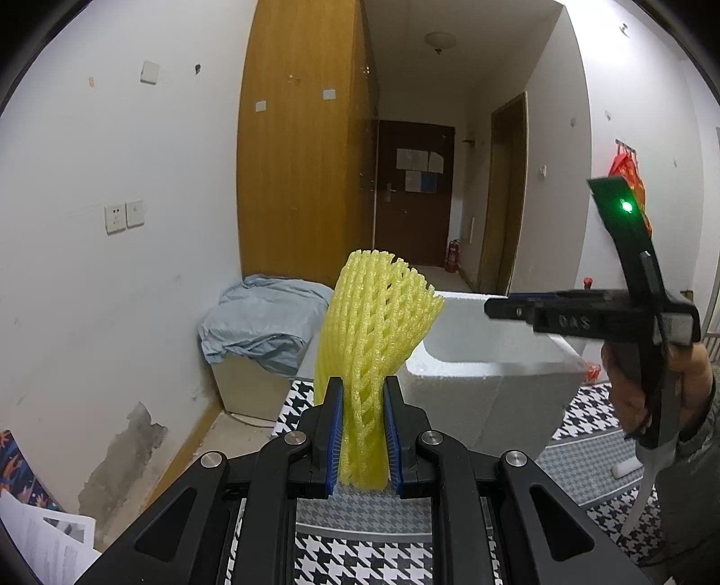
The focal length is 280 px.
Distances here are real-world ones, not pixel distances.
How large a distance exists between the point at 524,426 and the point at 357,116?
5.669 ft

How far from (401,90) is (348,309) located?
4.128 metres

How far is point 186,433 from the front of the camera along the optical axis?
0.956m

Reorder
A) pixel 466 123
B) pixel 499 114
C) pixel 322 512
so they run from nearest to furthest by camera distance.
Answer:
pixel 322 512
pixel 499 114
pixel 466 123

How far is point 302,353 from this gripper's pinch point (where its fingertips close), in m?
0.947

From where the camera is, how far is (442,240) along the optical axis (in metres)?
3.723

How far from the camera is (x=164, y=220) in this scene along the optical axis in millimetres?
789

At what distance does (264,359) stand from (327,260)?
617 millimetres

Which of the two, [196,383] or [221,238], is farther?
[221,238]

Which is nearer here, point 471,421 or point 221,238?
point 471,421

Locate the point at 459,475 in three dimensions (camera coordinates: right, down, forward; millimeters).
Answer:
(26, 43, 61)

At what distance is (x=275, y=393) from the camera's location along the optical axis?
1.132 m

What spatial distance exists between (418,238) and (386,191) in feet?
2.583

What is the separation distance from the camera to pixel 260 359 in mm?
1043

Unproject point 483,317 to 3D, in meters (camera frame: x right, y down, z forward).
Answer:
(0.157, 0.005, 0.337)

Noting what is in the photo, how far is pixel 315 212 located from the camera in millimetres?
1295

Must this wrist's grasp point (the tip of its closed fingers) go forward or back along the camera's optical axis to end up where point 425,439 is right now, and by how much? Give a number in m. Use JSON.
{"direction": "back", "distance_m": 0.054}

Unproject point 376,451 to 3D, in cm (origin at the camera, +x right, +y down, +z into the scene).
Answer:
(0.6, 5.7, 10.4)

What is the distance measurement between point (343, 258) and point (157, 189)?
38.00 inches

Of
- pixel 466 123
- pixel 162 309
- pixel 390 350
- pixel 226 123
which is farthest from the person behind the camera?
pixel 466 123

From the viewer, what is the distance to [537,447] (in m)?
0.229

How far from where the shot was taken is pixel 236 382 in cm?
113.6

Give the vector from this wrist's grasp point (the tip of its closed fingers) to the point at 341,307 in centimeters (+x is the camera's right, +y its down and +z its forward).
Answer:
(-1.0, -3.8, 0.5)

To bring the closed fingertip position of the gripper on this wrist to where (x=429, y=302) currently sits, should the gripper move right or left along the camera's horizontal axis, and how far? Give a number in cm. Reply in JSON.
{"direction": "right", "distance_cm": 3.6}

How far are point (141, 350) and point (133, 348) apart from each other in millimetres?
44

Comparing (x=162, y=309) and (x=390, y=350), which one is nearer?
(x=390, y=350)

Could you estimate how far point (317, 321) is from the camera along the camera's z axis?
3.971ft
